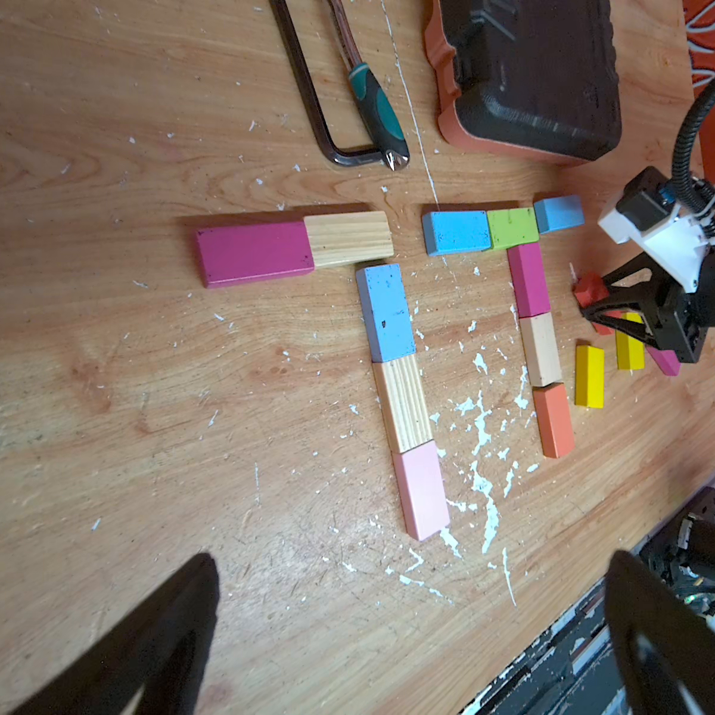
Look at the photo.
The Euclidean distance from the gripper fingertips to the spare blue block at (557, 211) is 14.4 in.
